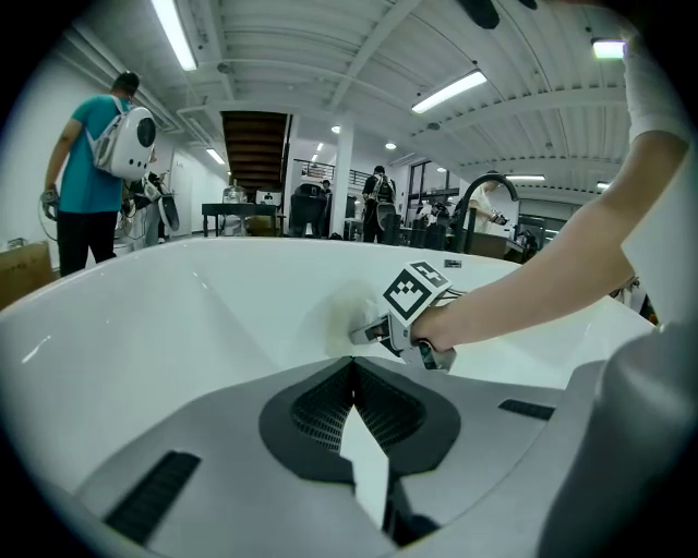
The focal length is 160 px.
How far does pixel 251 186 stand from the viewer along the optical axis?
3549 millimetres

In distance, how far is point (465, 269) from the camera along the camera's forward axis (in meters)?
0.542

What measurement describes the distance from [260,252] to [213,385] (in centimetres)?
32.1

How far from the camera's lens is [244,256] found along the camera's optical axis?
0.288 meters

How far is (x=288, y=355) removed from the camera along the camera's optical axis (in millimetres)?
336

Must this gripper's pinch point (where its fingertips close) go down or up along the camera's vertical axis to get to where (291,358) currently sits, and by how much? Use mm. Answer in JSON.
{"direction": "down", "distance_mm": 130}

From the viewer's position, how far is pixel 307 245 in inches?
13.14

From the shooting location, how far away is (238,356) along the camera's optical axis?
29.0cm

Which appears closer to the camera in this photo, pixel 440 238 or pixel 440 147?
pixel 440 238

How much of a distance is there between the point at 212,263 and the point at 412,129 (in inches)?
158.93

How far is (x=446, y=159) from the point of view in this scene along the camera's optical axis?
3343 millimetres

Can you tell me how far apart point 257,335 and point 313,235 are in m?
2.036

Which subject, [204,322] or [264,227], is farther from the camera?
[264,227]

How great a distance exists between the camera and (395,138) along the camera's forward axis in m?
2.815

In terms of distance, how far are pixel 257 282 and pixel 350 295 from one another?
20.3 centimetres

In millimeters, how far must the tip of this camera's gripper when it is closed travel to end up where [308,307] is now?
259

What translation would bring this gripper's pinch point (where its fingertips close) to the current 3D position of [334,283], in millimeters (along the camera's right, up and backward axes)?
(-47, 38, -255)

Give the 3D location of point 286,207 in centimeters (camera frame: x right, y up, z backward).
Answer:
(-116.7, 124.7, -270.5)

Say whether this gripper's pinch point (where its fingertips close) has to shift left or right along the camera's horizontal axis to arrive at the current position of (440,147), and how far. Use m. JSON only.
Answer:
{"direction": "right", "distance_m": 2.060}

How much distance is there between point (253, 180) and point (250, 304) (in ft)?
15.013

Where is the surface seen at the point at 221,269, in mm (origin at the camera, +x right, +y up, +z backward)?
(-251, 14, -271)

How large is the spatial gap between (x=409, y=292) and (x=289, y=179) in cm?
318.6

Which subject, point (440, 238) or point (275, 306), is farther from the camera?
point (440, 238)

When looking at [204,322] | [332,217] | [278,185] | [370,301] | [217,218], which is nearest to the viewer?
[204,322]

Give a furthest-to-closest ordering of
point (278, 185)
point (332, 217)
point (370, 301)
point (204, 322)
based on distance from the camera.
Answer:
point (278, 185)
point (332, 217)
point (370, 301)
point (204, 322)

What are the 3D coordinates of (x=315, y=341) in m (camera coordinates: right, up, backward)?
(-0.082, -0.149, -0.359)

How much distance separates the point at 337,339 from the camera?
37.8 centimetres
